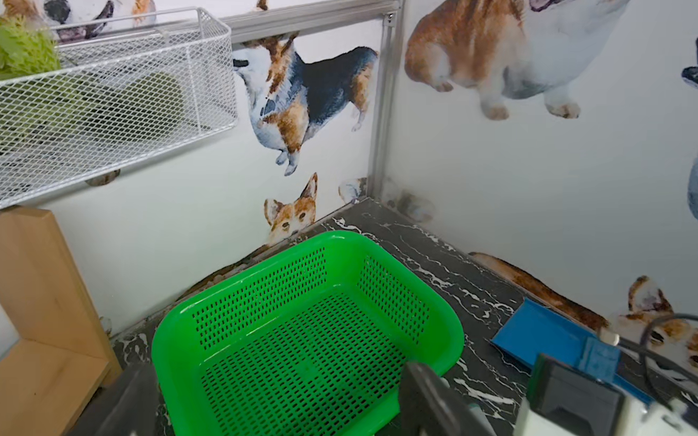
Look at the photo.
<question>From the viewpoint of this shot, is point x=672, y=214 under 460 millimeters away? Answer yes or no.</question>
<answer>no</answer>
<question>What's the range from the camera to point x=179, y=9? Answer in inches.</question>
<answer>Depth: 15 inches.</answer>
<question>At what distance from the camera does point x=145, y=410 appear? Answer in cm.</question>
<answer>Estimated at 8 centimeters.</answer>
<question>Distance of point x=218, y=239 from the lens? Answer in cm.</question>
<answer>I'd estimate 65 centimeters.</answer>
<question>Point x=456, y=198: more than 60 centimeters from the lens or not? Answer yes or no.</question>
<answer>yes</answer>
